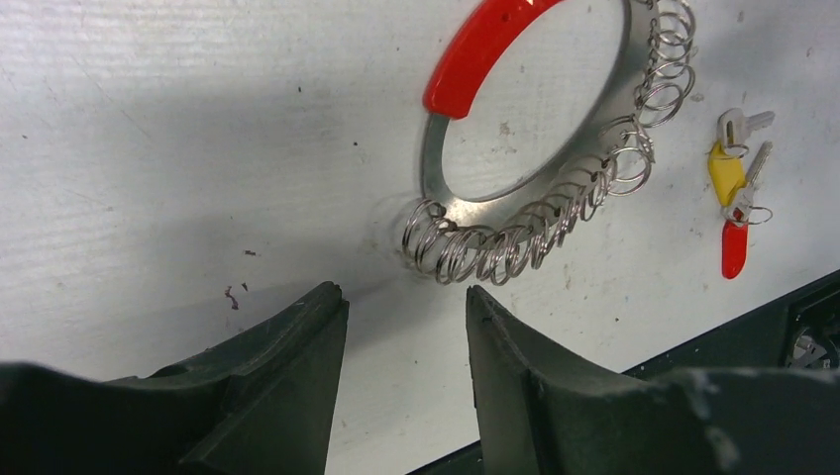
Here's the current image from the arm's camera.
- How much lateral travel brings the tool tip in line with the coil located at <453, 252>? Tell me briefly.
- Measured left/right from the fingertips, the coil located at <453, 252> sits 0.7 in to the right.
